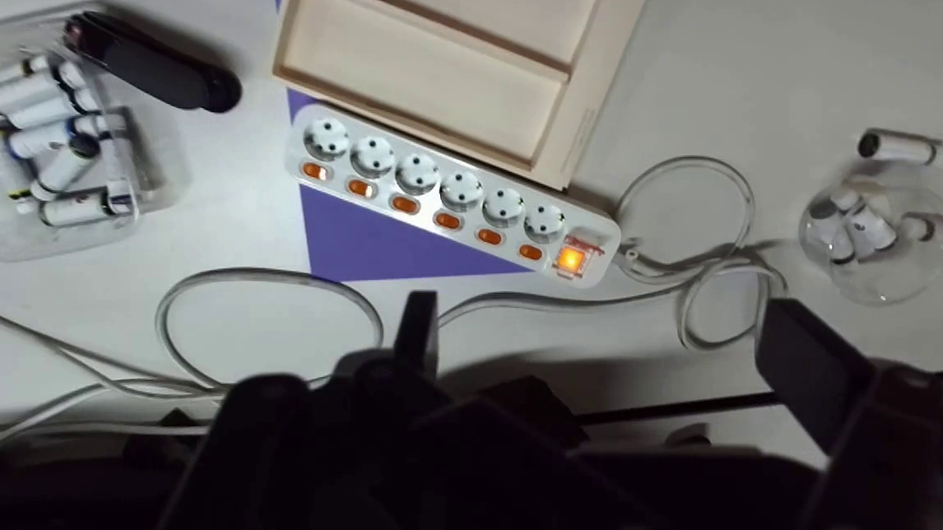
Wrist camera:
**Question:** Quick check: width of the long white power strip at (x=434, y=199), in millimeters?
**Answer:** 72 mm

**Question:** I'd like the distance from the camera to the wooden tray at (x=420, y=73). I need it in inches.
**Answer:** 21.6 in

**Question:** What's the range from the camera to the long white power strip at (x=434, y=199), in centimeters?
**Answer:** 55.0 cm

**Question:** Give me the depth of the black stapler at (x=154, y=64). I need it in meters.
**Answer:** 0.506 m

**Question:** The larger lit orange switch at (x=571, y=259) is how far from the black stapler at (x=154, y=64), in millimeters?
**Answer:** 400 mm

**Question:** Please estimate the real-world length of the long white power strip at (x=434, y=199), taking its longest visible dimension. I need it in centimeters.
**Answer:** 31.5 cm

